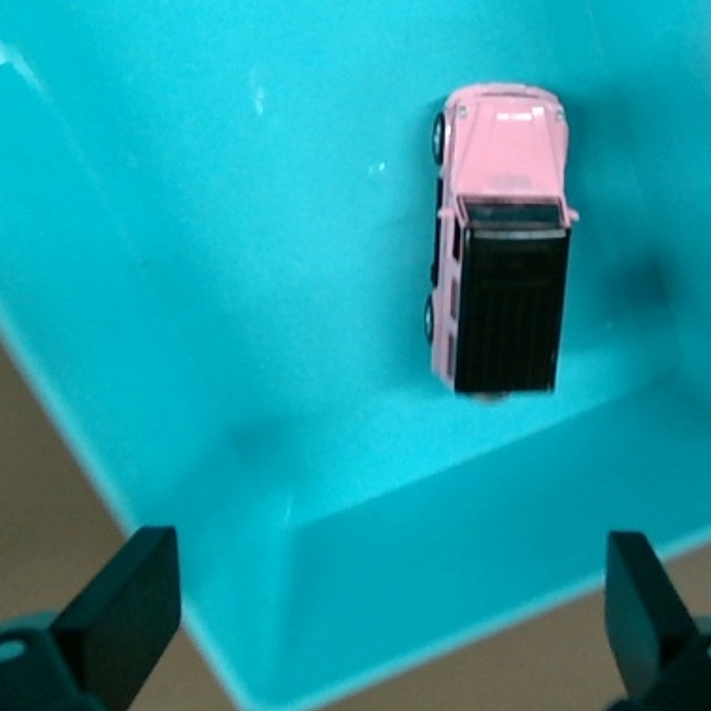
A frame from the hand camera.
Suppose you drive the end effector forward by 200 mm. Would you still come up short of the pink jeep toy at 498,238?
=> No
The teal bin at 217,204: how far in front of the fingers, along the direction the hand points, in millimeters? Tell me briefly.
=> It's 150 mm.
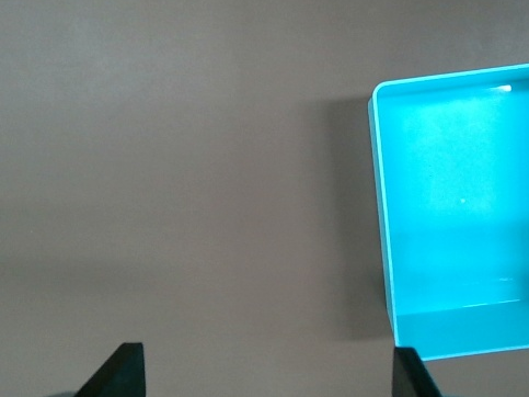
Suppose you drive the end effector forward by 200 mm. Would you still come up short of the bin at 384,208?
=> Yes
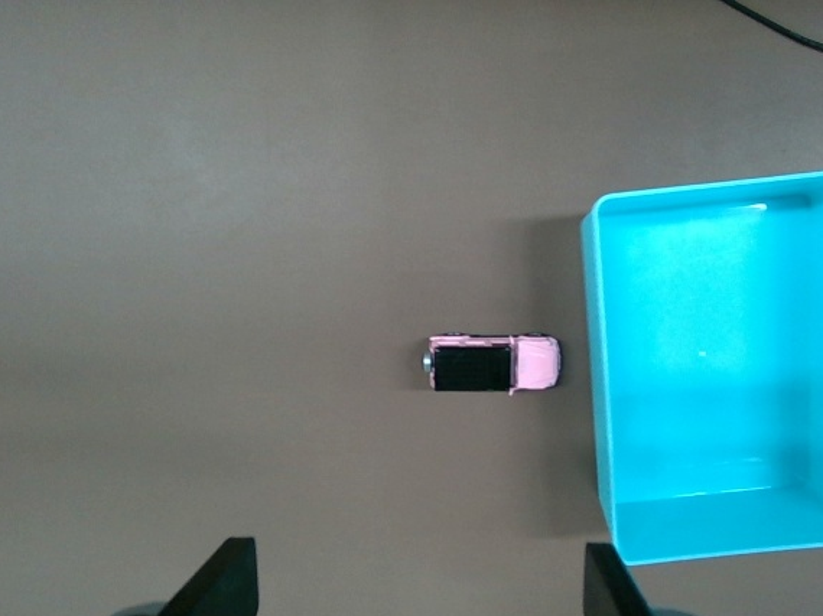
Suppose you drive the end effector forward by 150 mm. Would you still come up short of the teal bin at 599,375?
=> Yes
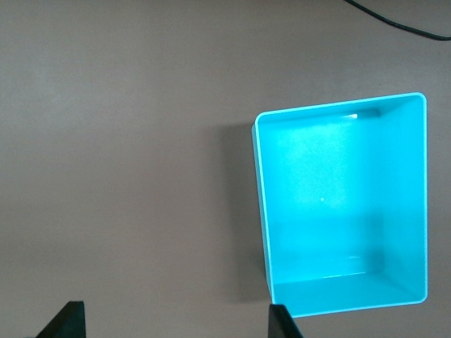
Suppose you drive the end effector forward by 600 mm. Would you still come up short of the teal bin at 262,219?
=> No
